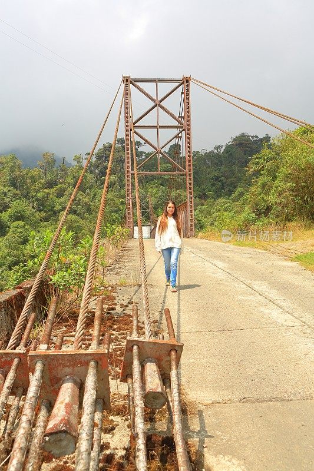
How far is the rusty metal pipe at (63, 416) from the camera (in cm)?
125.5
